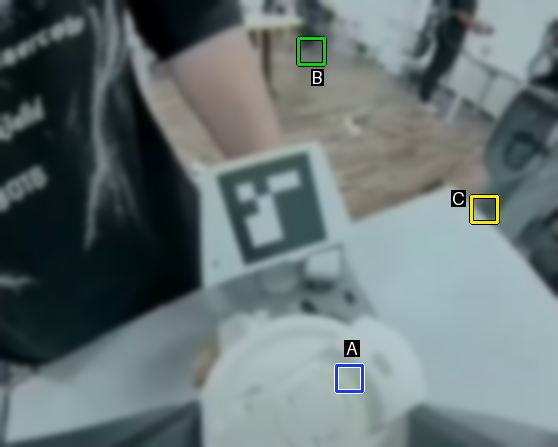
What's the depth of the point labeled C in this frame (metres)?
1.214 metres
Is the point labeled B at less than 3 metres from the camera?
no
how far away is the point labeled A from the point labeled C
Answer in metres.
1.607 metres
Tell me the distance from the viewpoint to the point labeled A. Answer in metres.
0.083 metres
